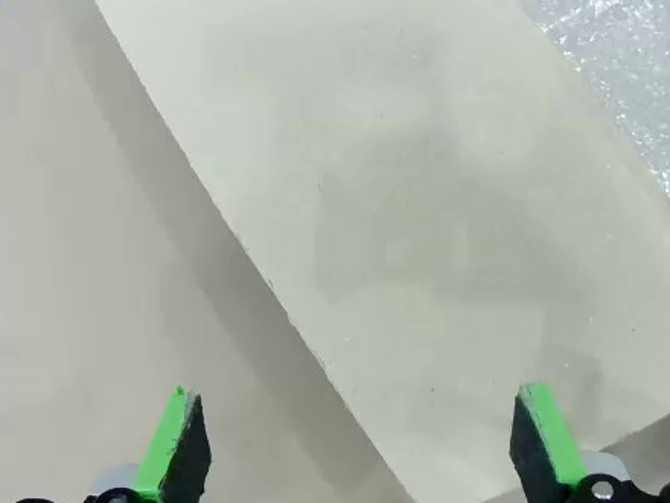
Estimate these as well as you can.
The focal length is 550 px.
depth order the point at 661,73 vs the point at 352,198 - farther: The point at 661,73.
the point at 154,240 distance to camera: 0.259 m.
the point at 654,104 z distance from camera: 0.223 m.
true distance the point at 661,73 to the point at 154,240: 0.259 m.
distance between the point at 533,323 and the point at 352,198: 0.070 m.
the point at 667,462 distance to camera: 0.213 m.
Distance (the point at 253,435, the point at 654,104): 0.242 m.
